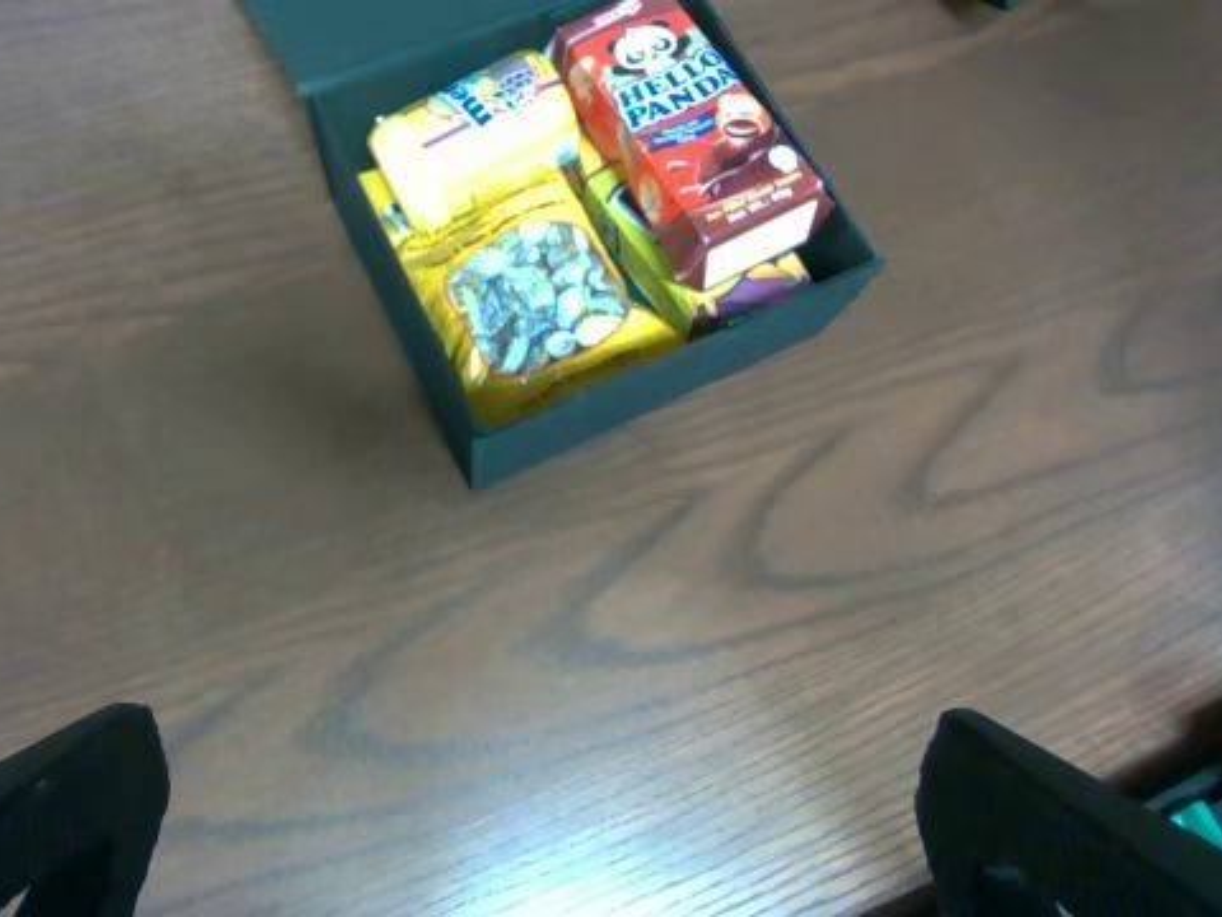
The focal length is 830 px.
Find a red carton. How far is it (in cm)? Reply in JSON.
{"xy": [729, 192], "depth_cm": 34.7}
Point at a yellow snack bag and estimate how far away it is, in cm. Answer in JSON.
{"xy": [543, 329], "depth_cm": 39.0}
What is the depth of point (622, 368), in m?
0.39
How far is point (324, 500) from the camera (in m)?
0.40
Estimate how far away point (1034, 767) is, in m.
0.08
